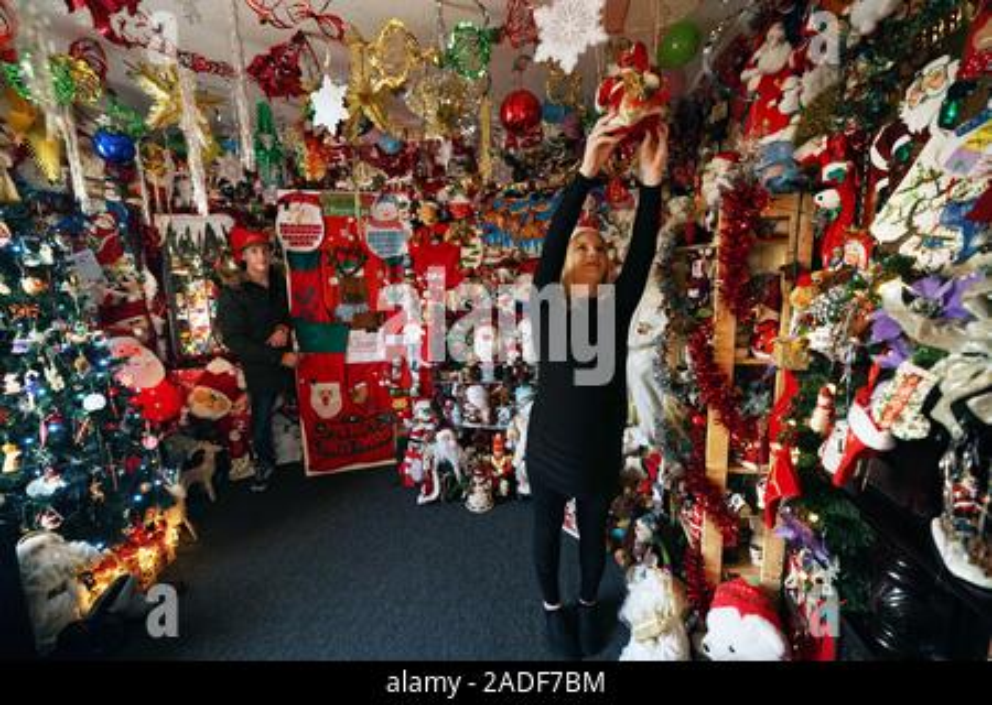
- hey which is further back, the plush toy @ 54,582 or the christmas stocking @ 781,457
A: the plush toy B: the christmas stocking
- A: the plush toy
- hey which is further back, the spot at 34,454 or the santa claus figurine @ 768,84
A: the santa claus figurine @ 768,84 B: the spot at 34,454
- B: the spot at 34,454
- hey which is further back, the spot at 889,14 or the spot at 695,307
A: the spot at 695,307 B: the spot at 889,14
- A: the spot at 695,307
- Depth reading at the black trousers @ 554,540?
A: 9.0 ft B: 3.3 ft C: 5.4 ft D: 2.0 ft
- C: 5.4 ft
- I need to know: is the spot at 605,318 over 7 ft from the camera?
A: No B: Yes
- A: No
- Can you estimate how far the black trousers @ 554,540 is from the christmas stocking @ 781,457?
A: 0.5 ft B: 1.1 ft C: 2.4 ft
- C: 2.4 ft
